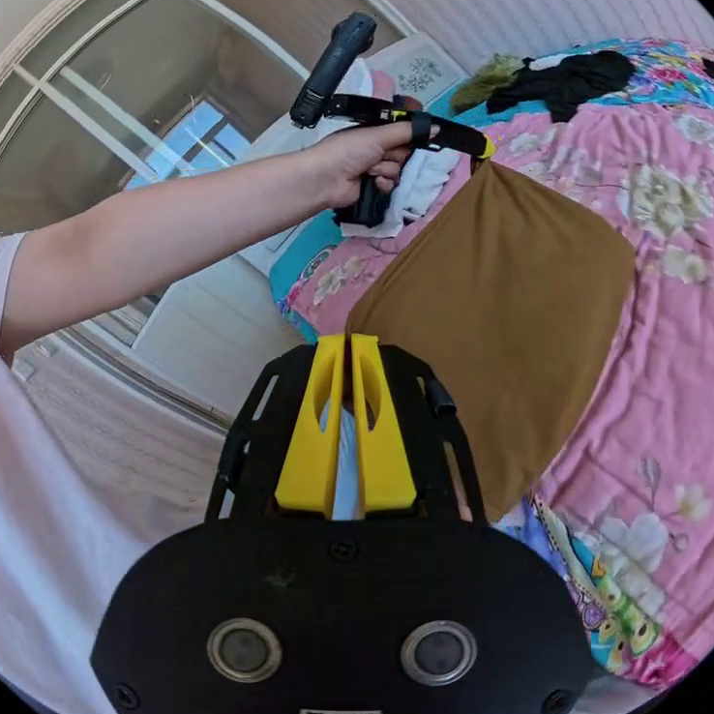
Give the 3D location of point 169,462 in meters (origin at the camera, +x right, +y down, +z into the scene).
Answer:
(-0.910, 0.542, 1.098)

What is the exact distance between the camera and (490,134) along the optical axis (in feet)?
1.744

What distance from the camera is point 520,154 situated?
0.422 m

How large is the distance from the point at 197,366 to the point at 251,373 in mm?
313

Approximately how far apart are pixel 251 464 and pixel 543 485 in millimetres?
236

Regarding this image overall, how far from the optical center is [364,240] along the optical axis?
2.166 feet

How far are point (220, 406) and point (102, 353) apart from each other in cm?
76.9

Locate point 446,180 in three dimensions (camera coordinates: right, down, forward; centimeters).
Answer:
(22.2, -41.7, 55.0)

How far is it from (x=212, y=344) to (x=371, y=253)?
3.735ft

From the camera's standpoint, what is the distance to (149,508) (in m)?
0.817

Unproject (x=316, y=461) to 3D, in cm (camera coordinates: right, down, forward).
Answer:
(-1.0, 2.8, 7.0)

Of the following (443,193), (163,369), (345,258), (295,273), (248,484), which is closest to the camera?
(248,484)

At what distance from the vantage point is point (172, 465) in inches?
43.61

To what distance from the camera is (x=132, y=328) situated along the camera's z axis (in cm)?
113.3

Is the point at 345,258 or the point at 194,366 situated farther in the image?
the point at 194,366

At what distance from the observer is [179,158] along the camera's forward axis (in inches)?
34.98

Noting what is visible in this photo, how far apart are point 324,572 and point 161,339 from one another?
1.573 m

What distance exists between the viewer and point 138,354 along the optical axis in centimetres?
119.1

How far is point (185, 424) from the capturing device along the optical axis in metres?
1.391

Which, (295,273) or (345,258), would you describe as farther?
(295,273)

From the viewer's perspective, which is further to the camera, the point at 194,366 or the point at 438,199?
the point at 194,366

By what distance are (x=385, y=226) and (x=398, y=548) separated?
2.108 feet

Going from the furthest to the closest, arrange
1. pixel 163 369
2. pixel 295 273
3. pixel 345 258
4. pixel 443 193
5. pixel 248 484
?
pixel 163 369 > pixel 295 273 > pixel 345 258 > pixel 443 193 > pixel 248 484
